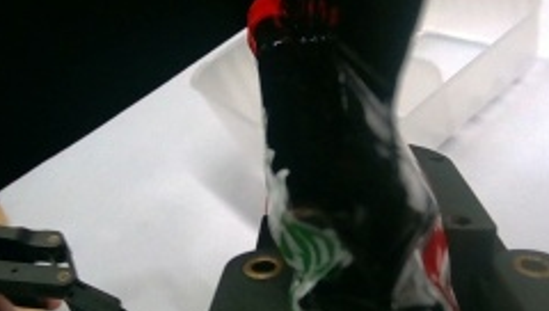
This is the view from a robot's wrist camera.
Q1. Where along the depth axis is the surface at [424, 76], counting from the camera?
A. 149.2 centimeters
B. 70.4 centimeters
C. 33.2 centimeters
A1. C

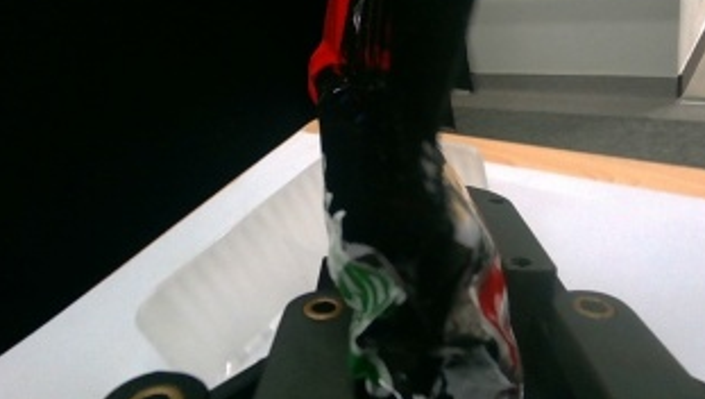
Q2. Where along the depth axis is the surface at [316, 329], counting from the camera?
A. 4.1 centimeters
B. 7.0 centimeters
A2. B

